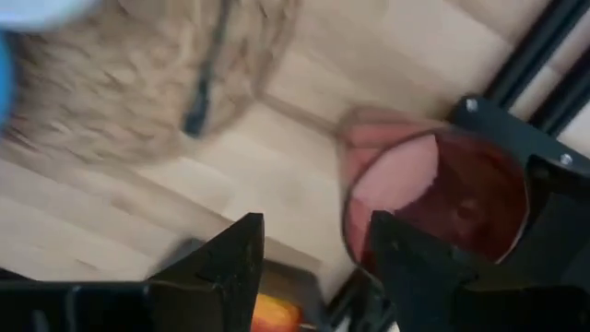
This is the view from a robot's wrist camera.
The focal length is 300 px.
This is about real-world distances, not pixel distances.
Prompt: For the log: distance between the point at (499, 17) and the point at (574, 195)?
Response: 178 mm.

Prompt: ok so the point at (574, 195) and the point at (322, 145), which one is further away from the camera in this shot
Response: The point at (322, 145).

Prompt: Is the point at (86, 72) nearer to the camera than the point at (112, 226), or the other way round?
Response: The point at (86, 72).

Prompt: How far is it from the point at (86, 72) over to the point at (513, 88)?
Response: 372 mm.

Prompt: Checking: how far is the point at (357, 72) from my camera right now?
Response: 264 mm.

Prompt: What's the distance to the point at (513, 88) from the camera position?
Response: 255 mm.

